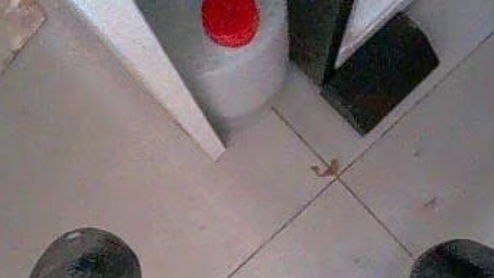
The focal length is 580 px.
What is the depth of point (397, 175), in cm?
64.9
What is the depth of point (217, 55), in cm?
47.1
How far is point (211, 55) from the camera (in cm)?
47.1
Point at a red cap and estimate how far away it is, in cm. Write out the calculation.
Position in the image: (230, 35)
Edges: (201, 15), (259, 15)
Size in pixels = 259 - 201 = 58 px
Physical size ≈ 4.4 cm
Depth = focal length · physical size / size in pixels = 580 · 4.4 / 58 = 44.0 cm
